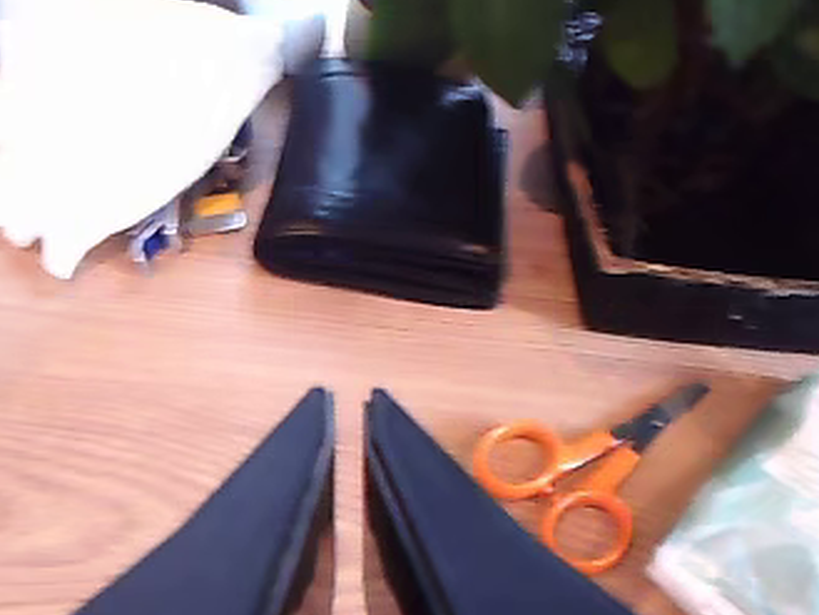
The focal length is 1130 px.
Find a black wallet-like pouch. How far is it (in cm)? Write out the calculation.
Position in the image: (389, 180)
Endpoints: (280, 160), (501, 201)
Apparent span = sqrt((501 - 280)^2 + (201 - 160)^2) = 225 px
Actual span ≈ 8.7 cm
Depth = focal length * actual span / apparent span = 1130 * 8.7 / 225 = 43.7 cm
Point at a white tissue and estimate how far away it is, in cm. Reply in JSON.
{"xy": [128, 90], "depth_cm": 43.2}
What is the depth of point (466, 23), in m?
0.36
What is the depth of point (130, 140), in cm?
42.8
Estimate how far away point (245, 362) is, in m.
0.40
